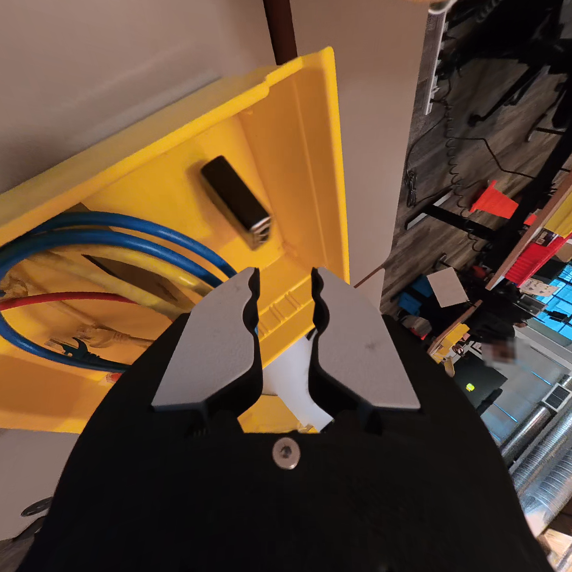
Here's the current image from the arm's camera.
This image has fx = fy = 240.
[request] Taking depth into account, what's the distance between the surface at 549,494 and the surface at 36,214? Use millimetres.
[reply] 6292 millimetres
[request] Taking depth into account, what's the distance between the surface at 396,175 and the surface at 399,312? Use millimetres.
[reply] 3554 millimetres
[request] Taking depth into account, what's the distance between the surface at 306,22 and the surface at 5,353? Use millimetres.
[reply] 351 millimetres
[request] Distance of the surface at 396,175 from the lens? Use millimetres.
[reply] 359 millimetres
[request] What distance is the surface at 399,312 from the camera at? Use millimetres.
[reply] 3532 millimetres
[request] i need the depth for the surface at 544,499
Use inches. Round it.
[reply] 144 inches
